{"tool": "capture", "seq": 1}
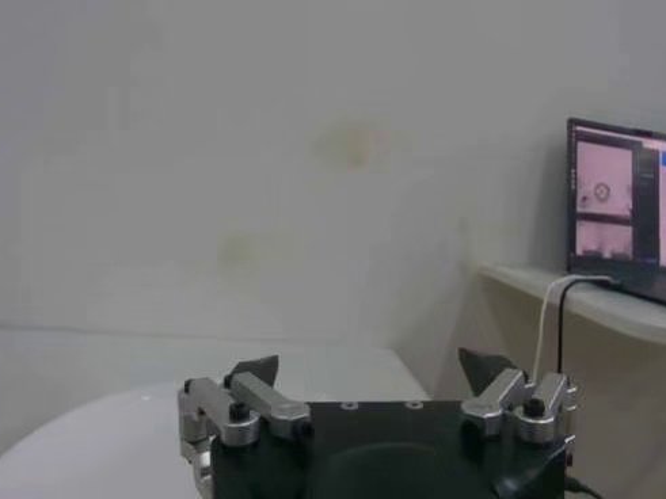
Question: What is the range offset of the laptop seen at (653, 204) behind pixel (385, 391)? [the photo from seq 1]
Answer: 15.7cm

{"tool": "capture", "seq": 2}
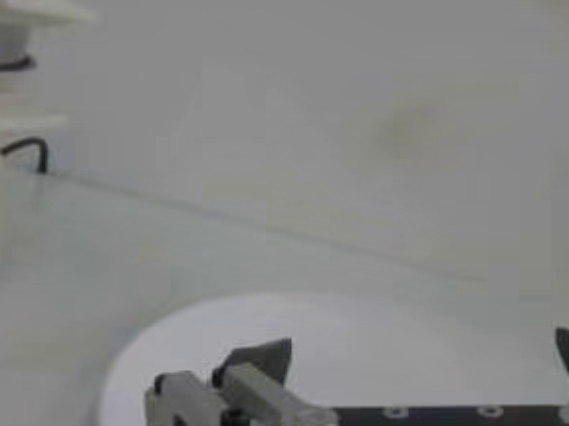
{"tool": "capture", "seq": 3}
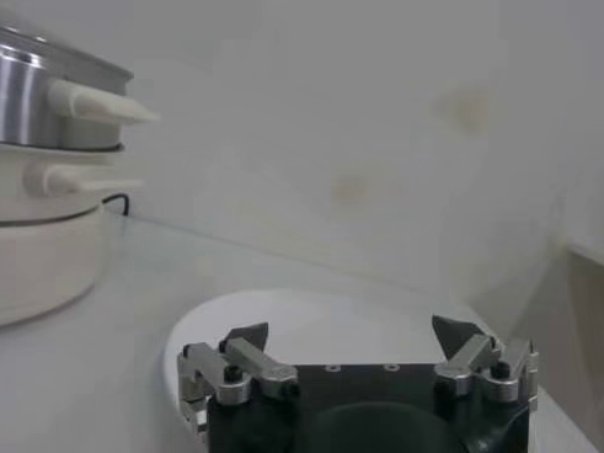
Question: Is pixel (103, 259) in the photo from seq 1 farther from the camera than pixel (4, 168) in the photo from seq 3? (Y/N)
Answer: Y

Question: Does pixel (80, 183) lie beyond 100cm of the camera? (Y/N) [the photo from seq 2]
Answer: N

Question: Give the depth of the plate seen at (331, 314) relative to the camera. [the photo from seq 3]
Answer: 48.3cm

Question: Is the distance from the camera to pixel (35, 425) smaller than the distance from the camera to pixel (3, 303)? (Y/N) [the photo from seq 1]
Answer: Y

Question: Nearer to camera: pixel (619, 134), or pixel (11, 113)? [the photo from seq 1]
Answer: pixel (11, 113)

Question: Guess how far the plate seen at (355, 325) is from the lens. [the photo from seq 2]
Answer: 48.0cm

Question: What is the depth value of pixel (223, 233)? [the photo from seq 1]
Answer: 68.7cm

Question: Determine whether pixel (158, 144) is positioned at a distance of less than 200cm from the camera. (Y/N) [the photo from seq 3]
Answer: Y

